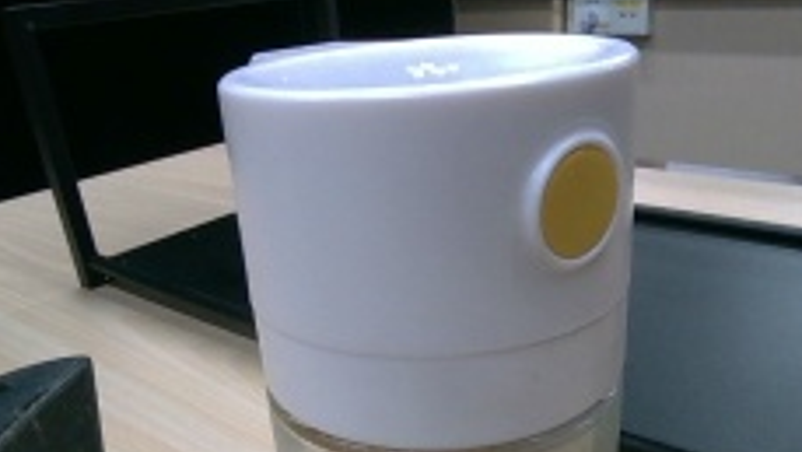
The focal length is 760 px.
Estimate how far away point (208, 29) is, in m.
1.566
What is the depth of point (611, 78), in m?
0.103
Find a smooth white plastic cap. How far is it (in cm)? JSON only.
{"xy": [432, 152], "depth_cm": 9.9}
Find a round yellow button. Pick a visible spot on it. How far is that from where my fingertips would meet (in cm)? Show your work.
Where the fingertips would meet: at (458, 373), depth ≈ 11.2 cm
Round yellow button: at (576, 211), depth ≈ 10.6 cm
Forward = object depth − fingertip depth = 10.6 − 11.2 = -0.6 cm
Right of the fingertips ≈ 1.6 cm
Down from the fingertips ≈ -2.3 cm
Distance = √(forward² + right² + down²) = √((-0.6)² + 1.6² + (-2.3)²) = 2.9 cm
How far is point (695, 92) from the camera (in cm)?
162.5
